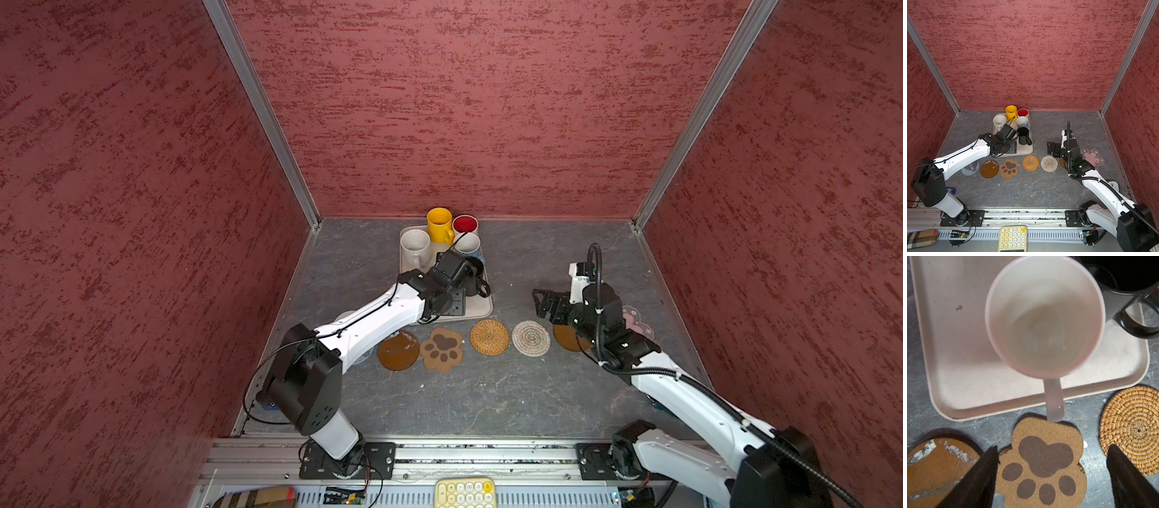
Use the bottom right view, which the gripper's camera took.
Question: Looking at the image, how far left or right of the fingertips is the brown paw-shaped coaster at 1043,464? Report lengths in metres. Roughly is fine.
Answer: 0.01 m left to line up with the brown paw-shaped coaster at 1043,464.

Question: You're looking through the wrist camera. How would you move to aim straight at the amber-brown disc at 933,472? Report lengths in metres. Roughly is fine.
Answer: It needs 0.14 m left and 0.11 m down.

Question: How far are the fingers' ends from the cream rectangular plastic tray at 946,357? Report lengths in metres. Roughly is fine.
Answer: Roughly 0.18 m.

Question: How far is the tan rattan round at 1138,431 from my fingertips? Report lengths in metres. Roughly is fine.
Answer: The gap is 0.17 m.

